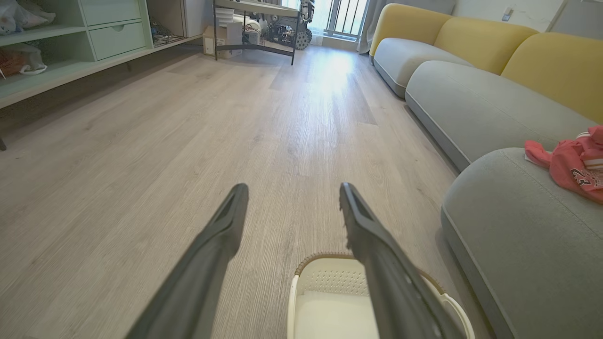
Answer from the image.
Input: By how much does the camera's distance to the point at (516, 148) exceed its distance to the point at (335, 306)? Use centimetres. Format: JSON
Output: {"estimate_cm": 8.1}
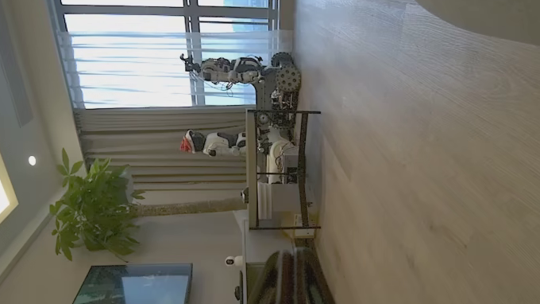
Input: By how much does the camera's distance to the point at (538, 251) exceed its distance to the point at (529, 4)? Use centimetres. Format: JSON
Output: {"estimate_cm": 34.1}
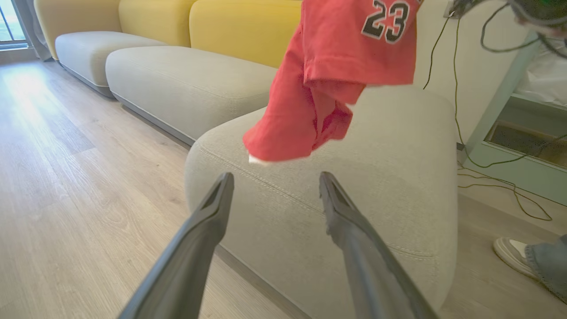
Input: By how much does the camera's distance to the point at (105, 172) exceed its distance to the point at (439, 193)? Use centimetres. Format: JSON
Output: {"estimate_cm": 49.0}
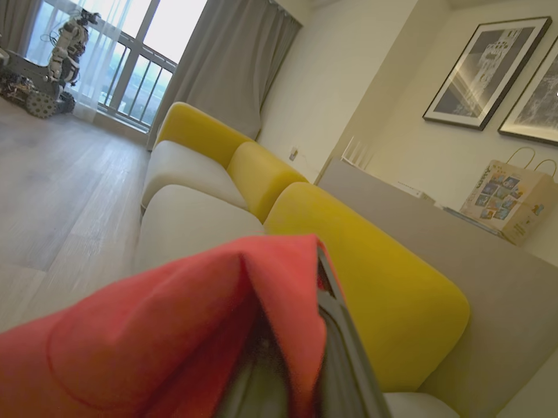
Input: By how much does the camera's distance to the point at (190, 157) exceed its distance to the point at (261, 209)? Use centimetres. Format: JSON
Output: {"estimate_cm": 38.9}
